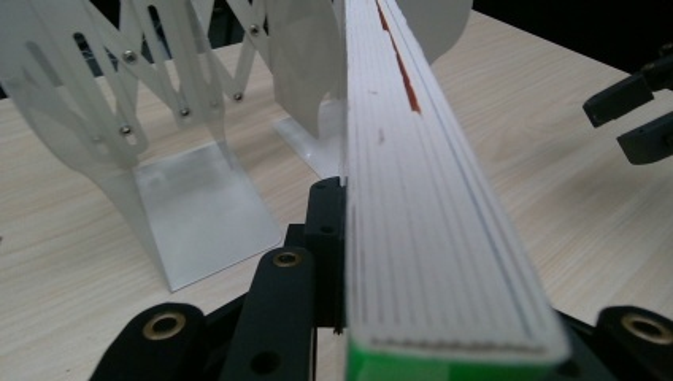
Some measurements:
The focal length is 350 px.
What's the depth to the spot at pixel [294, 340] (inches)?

It's 2.5 in away.

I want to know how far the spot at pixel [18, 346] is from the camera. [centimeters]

20.1 cm.

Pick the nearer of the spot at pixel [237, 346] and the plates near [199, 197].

It's the spot at pixel [237, 346].

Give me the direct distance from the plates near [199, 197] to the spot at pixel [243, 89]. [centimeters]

About 11.1 cm, straight-line.

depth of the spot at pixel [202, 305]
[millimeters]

Depth: 221 mm.

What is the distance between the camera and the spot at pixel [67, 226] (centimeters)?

About 26.0 cm from the camera.

